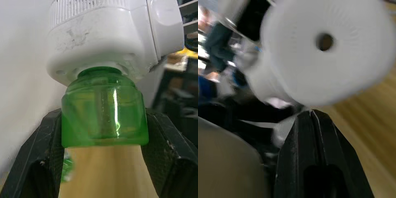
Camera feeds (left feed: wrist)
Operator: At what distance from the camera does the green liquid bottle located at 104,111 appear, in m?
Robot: Around 0.066 metres.
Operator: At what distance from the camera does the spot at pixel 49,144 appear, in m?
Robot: Around 0.060 metres.
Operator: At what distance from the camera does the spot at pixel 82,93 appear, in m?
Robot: Around 0.068 metres.
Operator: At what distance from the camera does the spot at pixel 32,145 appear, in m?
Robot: Around 0.060 metres.
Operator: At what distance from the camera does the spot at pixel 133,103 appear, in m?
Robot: Around 0.071 metres.
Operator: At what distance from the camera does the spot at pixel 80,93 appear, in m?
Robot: Around 0.068 metres.
